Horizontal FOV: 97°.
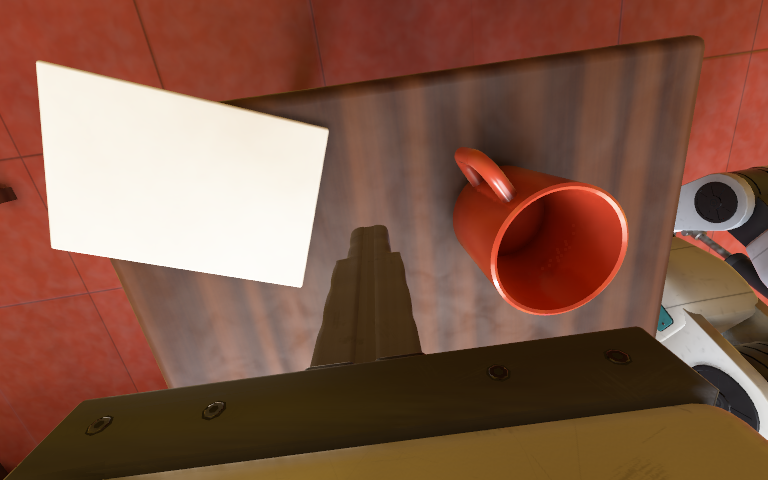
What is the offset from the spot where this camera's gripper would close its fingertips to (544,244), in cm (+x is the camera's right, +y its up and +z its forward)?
(14.5, -0.1, 8.4)

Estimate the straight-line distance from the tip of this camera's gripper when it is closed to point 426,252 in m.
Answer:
0.11

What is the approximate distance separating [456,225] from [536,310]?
3.66 inches

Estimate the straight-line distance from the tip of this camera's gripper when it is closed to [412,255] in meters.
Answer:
0.11

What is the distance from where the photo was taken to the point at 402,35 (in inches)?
35.91

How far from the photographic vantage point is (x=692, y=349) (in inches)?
20.05

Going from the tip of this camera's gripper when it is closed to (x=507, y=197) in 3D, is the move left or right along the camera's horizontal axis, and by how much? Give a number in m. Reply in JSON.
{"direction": "right", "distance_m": 0.084}

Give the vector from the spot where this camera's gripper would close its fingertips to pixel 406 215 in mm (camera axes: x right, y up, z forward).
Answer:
(27, 24, 89)

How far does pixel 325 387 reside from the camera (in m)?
0.07

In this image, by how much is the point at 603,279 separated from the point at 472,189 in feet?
0.36

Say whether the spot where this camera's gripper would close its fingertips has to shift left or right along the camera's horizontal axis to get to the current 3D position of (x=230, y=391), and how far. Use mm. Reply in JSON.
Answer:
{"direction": "left", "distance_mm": 26}

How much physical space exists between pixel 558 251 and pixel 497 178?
0.357ft

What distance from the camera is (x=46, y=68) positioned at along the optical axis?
232 millimetres

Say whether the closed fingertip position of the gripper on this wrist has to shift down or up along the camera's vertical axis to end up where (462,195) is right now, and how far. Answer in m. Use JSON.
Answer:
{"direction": "up", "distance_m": 0.040}

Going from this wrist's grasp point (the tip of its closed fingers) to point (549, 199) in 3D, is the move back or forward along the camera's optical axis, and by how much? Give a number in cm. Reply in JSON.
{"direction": "forward", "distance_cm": 8.0}

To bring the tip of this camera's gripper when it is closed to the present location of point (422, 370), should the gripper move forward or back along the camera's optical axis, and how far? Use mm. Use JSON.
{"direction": "back", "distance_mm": 136}

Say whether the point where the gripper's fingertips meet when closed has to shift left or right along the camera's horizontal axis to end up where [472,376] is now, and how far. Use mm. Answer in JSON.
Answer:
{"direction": "right", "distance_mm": 25}

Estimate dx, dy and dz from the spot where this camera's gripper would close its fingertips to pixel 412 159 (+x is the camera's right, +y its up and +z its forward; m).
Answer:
(0.031, 0.069, 0.073)

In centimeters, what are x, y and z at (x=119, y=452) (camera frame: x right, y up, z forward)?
(-4.9, -4.0, 6.4)

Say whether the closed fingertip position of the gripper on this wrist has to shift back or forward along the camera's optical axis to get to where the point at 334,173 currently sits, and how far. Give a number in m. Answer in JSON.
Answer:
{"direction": "forward", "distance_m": 0.071}
